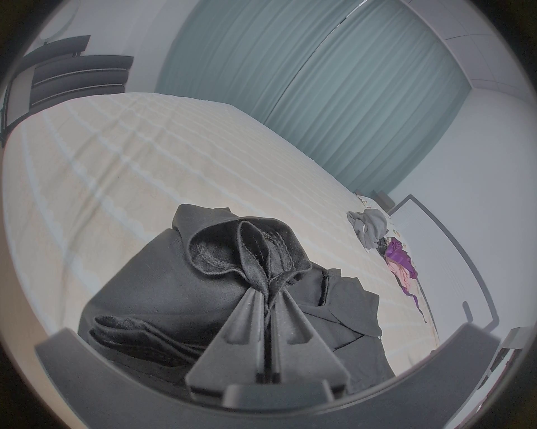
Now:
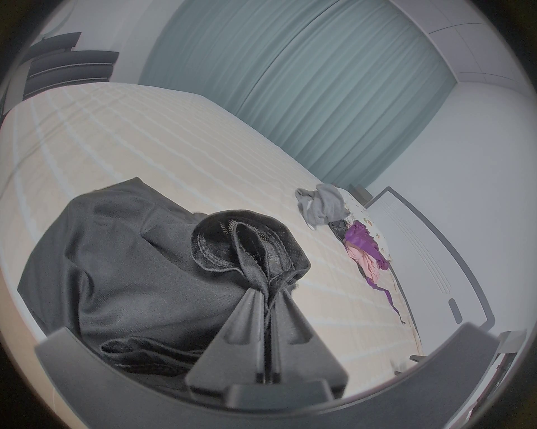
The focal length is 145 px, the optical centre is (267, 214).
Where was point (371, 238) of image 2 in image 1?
[405, 253]
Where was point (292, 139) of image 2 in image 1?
[319, 148]
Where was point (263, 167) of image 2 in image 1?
[321, 194]
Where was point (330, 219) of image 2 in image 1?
[375, 239]
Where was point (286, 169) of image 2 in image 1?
[330, 188]
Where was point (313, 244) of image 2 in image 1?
[372, 266]
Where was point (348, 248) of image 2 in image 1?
[388, 263]
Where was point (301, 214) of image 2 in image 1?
[358, 239]
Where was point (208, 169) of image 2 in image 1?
[302, 213]
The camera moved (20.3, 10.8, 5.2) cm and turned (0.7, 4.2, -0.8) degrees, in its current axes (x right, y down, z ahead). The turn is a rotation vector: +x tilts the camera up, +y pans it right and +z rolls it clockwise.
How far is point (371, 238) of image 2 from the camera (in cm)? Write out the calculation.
Match in image 1: (405, 253)
Lens distortion: too large to triangulate
Depth ≈ 53.6 cm
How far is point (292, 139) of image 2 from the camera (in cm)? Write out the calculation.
Match in image 1: (319, 148)
Lens distortion: too large to triangulate
Depth ≈ 141.8 cm
